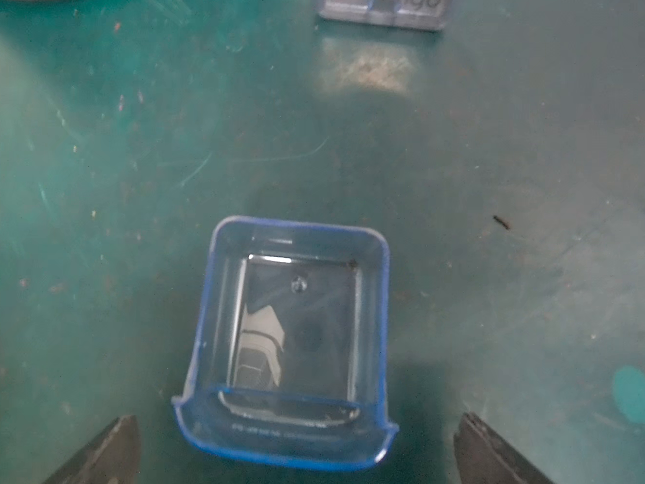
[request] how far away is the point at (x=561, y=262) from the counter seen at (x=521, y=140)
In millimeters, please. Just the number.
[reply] 44
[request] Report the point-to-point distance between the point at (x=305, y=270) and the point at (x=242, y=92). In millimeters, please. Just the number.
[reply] 71
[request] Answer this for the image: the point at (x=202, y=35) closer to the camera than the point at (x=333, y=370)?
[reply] No.
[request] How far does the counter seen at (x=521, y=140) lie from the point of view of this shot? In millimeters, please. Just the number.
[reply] 130
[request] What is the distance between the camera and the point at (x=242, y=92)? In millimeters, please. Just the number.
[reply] 129
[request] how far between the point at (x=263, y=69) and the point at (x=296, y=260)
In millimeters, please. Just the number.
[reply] 74
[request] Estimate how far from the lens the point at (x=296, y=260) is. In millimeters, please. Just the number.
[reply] 117
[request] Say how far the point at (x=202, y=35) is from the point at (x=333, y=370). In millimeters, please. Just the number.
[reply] 134
